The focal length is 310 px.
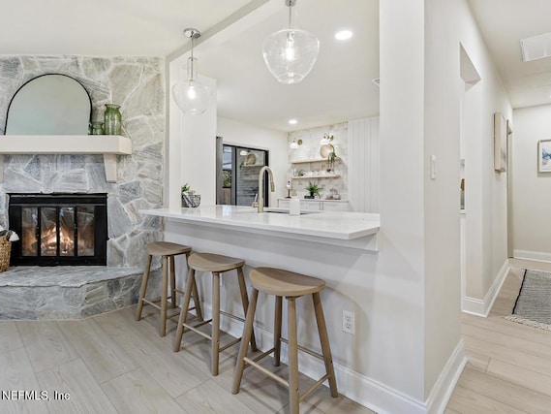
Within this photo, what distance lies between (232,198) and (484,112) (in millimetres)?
4266

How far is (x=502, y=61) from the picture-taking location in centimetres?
327

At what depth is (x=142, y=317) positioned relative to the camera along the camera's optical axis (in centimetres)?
268

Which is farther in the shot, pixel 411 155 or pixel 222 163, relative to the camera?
pixel 222 163

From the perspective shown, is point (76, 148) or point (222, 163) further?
point (222, 163)

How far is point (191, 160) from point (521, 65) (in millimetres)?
3694

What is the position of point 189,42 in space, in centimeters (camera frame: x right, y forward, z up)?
(-78, 278, 149)

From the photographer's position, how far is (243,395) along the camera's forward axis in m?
1.69

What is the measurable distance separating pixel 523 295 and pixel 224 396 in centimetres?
340

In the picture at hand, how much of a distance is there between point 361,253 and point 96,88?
3.04m

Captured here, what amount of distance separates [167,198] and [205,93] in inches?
45.0

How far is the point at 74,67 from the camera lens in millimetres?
3060

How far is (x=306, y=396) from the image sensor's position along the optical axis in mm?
1513

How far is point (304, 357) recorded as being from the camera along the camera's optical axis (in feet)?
6.21

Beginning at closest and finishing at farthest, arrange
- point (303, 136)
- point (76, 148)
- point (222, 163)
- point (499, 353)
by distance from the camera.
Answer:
point (499, 353) < point (76, 148) < point (222, 163) < point (303, 136)

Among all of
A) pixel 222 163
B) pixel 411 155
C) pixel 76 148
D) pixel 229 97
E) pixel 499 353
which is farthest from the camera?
pixel 222 163

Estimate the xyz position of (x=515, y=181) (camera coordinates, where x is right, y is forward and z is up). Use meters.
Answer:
(4.03, 5.22, 0.42)

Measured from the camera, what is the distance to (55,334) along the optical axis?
2346mm

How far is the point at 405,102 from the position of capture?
1.48 metres

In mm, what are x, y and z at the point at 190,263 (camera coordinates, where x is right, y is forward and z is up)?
(-585, 2099, -385)

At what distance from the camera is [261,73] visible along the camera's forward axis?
3.40 meters

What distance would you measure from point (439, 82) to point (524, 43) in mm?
1991

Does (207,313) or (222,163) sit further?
(222,163)
